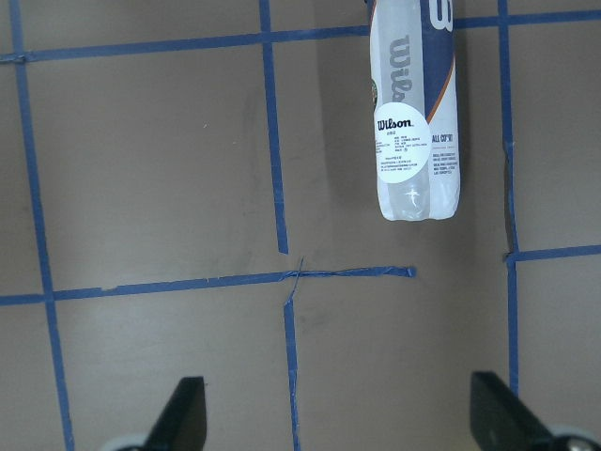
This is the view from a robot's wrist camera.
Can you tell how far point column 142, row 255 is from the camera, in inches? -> 17.7
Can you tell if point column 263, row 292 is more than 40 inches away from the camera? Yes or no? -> no
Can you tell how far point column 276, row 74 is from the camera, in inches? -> 17.1
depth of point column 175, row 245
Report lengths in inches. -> 17.7
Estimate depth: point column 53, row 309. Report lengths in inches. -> 17.8
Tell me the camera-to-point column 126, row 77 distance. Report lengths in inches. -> 16.9
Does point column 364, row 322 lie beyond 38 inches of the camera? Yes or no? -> no
